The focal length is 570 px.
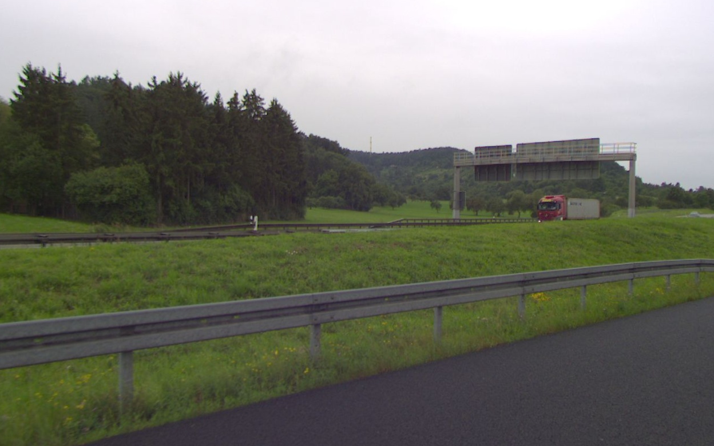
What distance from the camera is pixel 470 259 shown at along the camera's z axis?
14398 millimetres

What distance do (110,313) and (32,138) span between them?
6086 cm

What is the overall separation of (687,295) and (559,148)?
52.9 metres

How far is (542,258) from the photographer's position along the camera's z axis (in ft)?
54.0

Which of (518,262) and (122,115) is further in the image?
(122,115)

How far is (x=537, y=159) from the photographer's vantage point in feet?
203

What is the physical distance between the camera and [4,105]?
221ft

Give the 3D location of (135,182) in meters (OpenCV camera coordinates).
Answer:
(-22.03, -3.93, 55.42)

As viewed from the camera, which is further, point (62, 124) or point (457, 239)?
point (62, 124)

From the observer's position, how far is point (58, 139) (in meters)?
60.9

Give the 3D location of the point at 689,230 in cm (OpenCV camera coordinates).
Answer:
(1834, 41, 3248)

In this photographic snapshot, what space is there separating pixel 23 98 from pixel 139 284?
66.1 metres

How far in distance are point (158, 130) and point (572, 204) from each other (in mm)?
50180

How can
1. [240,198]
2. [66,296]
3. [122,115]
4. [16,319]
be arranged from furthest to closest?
[240,198] → [122,115] → [66,296] → [16,319]

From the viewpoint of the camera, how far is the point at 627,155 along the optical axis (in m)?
56.3

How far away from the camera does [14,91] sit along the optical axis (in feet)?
205

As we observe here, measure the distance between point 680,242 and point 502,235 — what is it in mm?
12343

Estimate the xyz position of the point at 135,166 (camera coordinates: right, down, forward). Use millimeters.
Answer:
(-22347, -5452, 56219)

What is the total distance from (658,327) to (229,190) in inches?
2785

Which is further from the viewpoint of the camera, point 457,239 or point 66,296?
point 457,239

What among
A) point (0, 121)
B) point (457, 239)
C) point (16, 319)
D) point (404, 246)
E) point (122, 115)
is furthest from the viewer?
point (122, 115)

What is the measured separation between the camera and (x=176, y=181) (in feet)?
202

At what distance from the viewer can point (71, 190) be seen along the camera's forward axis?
2243 inches
